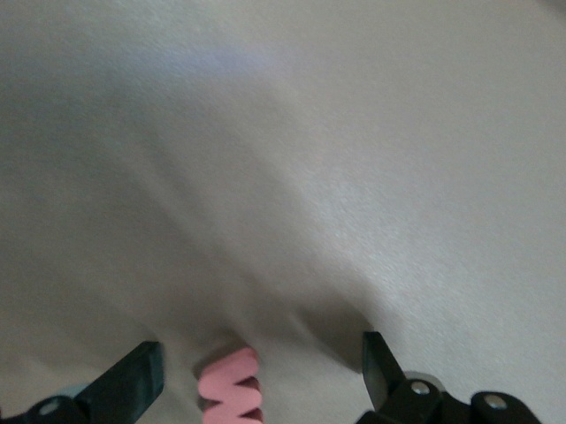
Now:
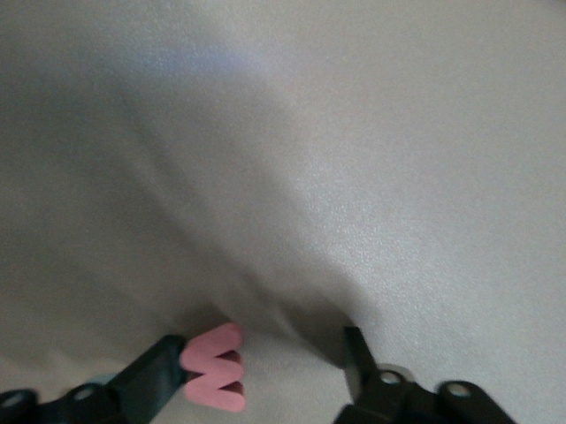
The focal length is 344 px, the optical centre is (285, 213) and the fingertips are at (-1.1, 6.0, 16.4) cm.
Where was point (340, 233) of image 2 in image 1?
[352, 236]
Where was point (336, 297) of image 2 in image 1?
[354, 300]
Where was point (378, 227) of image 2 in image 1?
[392, 229]
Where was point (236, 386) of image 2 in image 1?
[256, 413]
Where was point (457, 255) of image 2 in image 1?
[473, 258]
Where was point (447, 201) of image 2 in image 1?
[461, 204]
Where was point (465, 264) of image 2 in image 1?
[482, 267]
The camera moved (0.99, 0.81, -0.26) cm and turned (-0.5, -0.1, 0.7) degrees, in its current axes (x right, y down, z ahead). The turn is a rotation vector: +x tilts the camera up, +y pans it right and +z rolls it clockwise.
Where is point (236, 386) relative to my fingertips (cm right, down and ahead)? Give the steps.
Match in image 1: (256, 413)
Lens distortion: small
Without the rotation = (256, 413) rotated by (0.5, 0.1, -0.7) degrees = (259, 409)
Disparity in x = 259 - 236 = 23 px
Pixels from centre = 259 - 285 = -26 px
Depth = (focal length * move right - pixels from centre * move ahead) / disparity = (344 * 0.99 - (-26) * (-0.26)) / 23 = (340.56 - 6.76) / 23 = 333.8 / 23 = 14.5 cm
Right of the camera = (x - centre x) * depth / focal length = (236 - 285) * 14.5 / 344 = -2.1 cm
Down from the camera = (y - centre y) * depth / focal length = (386 - 213) * 14.5 / 344 = 7.3 cm
From the fingertips = (right, down, depth) - fingertips = (-2.1, 7.3, 14.5) - (-1.1, 6.0, 16.4) = (-1.0, 1.3, -1.9) cm
Would closing now pinch that exact spot? maybe
